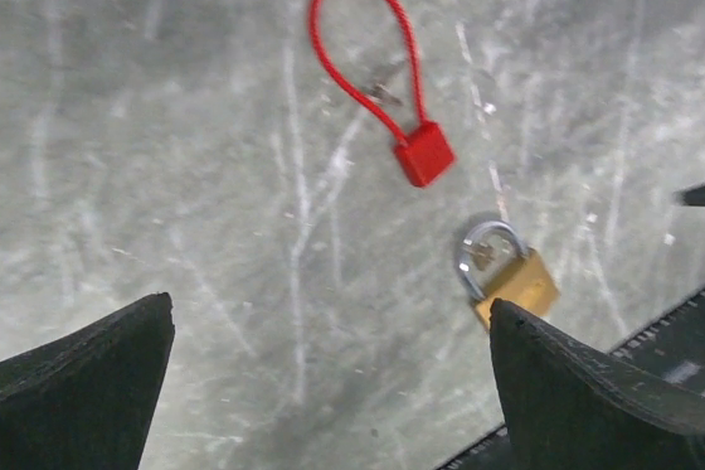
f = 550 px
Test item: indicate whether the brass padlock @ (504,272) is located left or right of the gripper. right
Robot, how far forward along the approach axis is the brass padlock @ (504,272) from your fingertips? 16.8 centimetres
